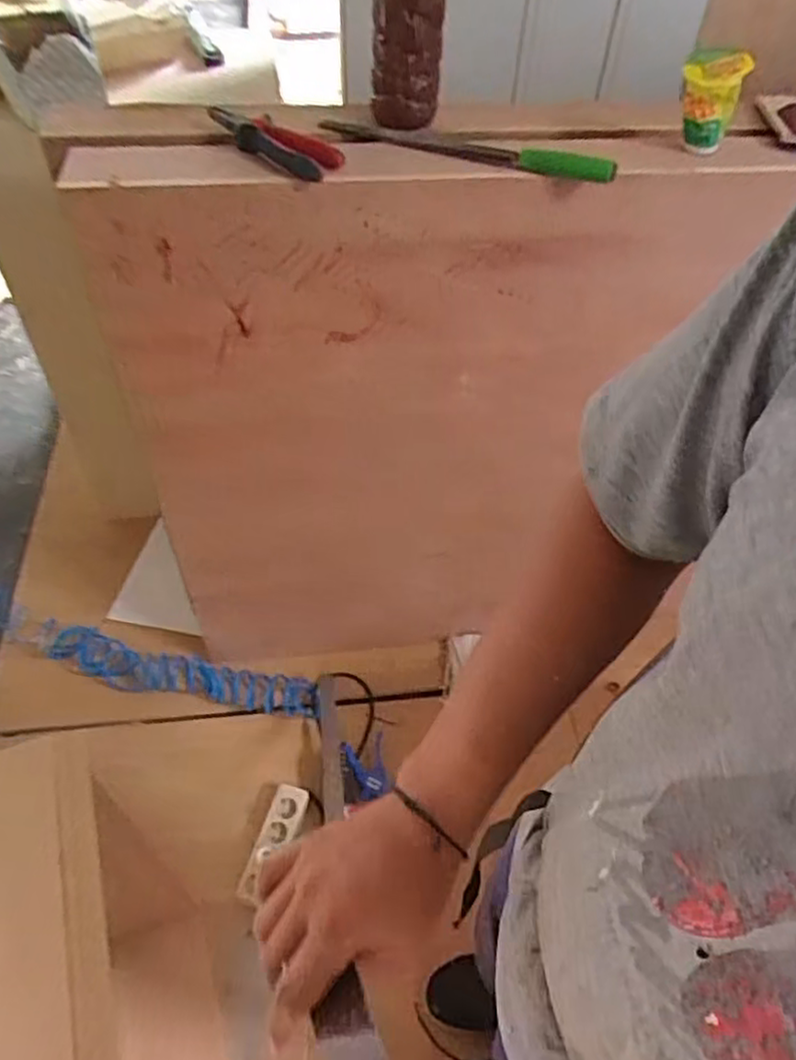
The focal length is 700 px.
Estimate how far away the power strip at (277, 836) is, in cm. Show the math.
Opposite edges: (297, 786), (250, 905)
Physical span across the view ≈ 22.5 cm
Apparent span = sqrt((297 - 250)^2 + (905 - 786)^2) = 128 px
Distance from the camera = focal length * physical span / apparent span = 700 * 22.5 / 128 = 123.0 cm
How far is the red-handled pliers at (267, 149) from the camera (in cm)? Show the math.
Opposite edges: (207, 111), (339, 168)
Physical span across the view ≈ 16.5 cm
Apparent span = sqrt((339 - 207)^2 + (168 - 111)^2) = 144 px
Distance from the camera = focal length * physical span / apparent span = 700 * 16.5 / 144 = 80.2 cm
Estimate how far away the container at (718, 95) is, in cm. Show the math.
Opposite edges: (731, 49), (688, 150)
Physical span across the view ≈ 13.2 cm
Apparent span = sqrt((731 - 688)^2 + (150 - 49)^2) = 110 px
Distance from the camera = focal length * physical span / apparent span = 700 * 13.2 / 110 = 84.0 cm
